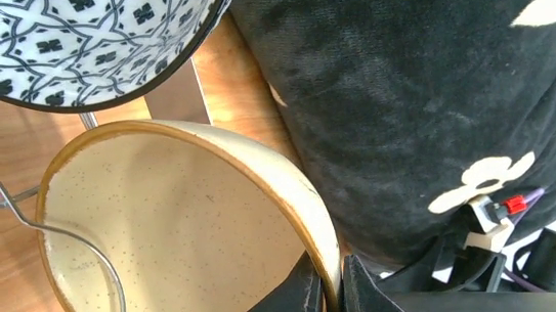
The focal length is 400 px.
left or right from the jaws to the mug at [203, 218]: Left
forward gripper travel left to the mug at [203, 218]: 1.5 centimetres
